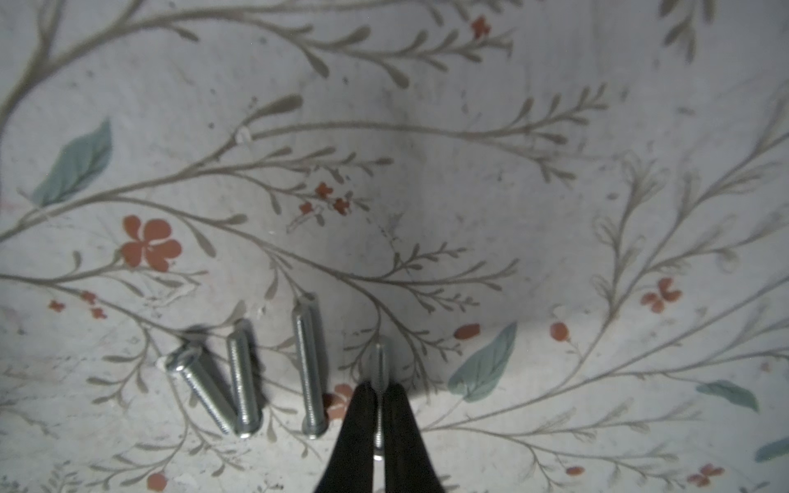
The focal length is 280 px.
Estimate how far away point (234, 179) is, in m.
0.071
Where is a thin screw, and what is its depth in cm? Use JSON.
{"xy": [182, 363], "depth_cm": 8.3}
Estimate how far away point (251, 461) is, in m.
0.105
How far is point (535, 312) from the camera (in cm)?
8.9
